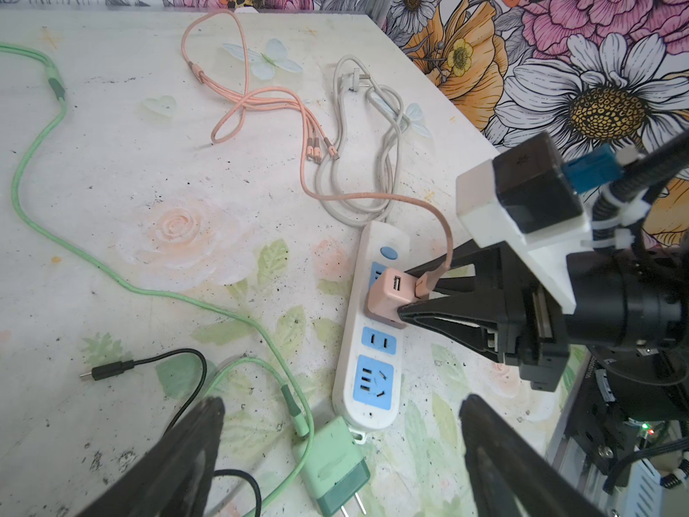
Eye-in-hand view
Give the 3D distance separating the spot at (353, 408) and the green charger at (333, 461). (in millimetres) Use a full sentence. A straight line from the spot at (353, 408) to the green charger at (333, 461) would be 36 mm long.
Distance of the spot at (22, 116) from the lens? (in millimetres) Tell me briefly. The spot at (22, 116) sits 266 mm from the camera.
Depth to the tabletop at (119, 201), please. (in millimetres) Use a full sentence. Relative to the camera, the tabletop at (119, 201) sits at a depth of 264 mm.
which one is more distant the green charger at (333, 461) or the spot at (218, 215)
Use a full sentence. Comparing the green charger at (333, 461) with the spot at (218, 215), the object at greater depth is the spot at (218, 215).
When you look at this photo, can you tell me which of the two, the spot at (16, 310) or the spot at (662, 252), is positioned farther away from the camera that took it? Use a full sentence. Out of the spot at (16, 310) and the spot at (662, 252), the one further from the camera is the spot at (16, 310).
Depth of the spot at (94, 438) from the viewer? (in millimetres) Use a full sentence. The photo places the spot at (94, 438) at a depth of 191 mm.
